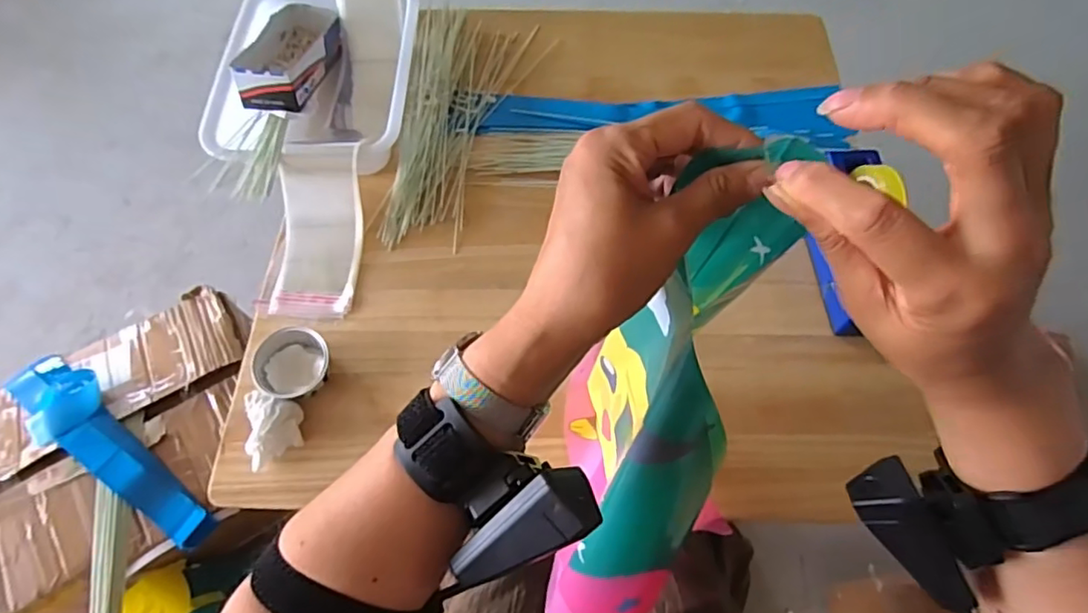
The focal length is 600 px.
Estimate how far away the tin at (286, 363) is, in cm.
67.2
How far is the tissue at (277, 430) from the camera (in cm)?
63.7
